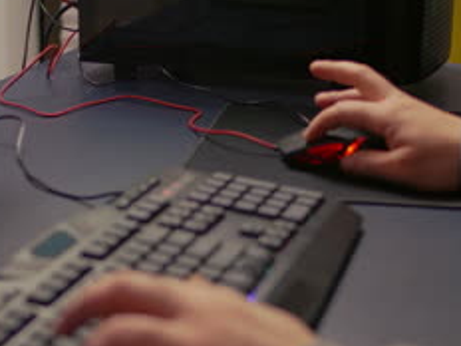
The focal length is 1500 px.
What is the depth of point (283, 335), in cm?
118.5
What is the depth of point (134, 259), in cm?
132.1
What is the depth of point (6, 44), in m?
3.450
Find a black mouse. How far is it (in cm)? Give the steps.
Pixel: (324, 148)
Edge pixels: (281, 154), (384, 142)
Span in the image = sqrt((384 - 281)^2 + (154 - 142)^2) = 104 px
Physical span ≈ 11.4 cm
Depth = focal length * physical span / span in the image = 1500 * 11.4 / 104 = 164.4 cm
